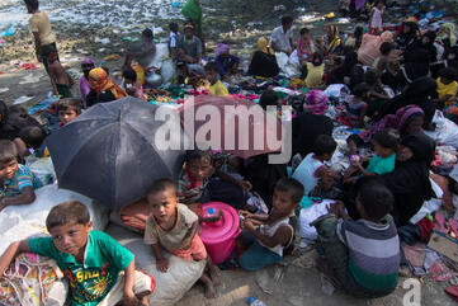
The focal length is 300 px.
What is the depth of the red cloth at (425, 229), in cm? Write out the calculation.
Endpoints: (427, 216), (426, 243)
Real size ≈ 27.0 cm
Size in the image = √((427 - 426)² + (243 - 216)²) = 27 px
Depth = focal length · real size / size in the image = 300 · 27.0 / 27 = 300.0 cm
